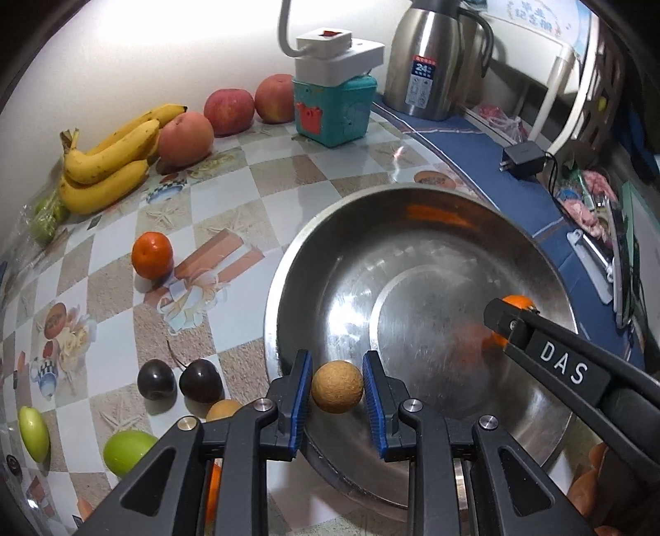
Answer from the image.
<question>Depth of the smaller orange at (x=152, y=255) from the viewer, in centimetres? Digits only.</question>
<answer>15.1</answer>
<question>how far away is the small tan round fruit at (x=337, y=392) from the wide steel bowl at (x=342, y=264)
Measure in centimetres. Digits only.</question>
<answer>9.4</answer>
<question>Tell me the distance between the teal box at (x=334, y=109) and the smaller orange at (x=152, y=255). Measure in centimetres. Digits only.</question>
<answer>22.4</answer>
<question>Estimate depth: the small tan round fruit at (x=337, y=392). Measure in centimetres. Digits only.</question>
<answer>10.7</answer>
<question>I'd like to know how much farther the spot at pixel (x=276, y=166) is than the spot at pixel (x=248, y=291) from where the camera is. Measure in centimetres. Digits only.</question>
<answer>7.0</answer>
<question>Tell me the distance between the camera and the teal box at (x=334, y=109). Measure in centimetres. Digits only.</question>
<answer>21.9</answer>
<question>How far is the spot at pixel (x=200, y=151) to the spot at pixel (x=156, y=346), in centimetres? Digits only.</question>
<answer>22.4</answer>
